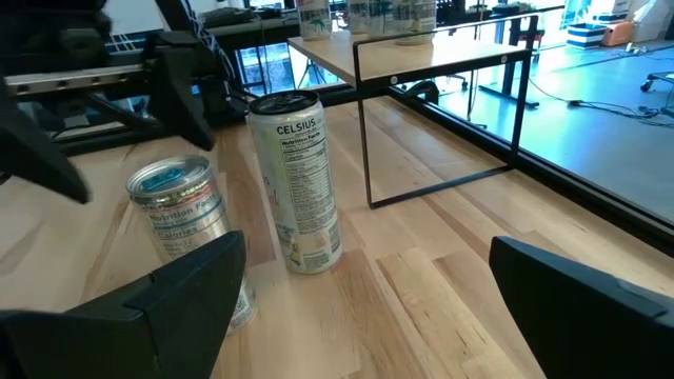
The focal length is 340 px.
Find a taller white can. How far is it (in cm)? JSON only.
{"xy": [296, 179], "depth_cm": 26.1}
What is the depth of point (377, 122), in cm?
63.1
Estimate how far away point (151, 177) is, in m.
0.223
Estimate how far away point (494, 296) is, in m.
0.275
